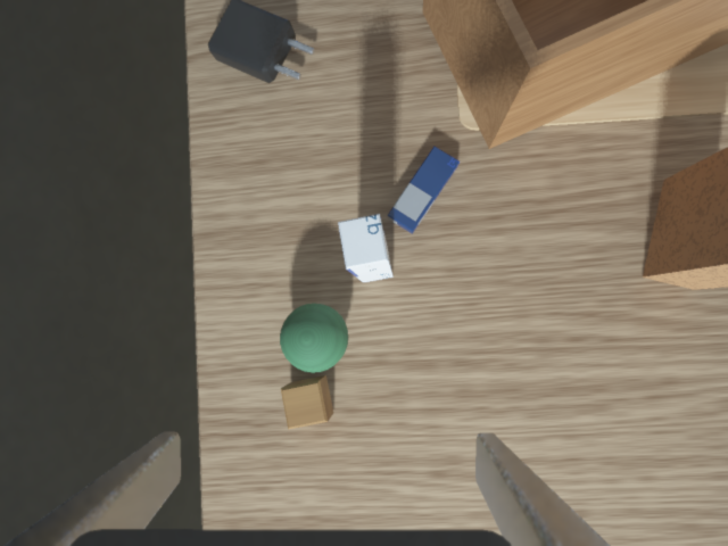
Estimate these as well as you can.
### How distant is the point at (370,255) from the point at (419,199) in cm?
8.8

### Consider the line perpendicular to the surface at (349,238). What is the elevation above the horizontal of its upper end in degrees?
90

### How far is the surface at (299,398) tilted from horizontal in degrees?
0

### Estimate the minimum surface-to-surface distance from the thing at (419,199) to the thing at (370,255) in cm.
1.4

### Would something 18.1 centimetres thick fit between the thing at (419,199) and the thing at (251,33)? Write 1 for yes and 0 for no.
0

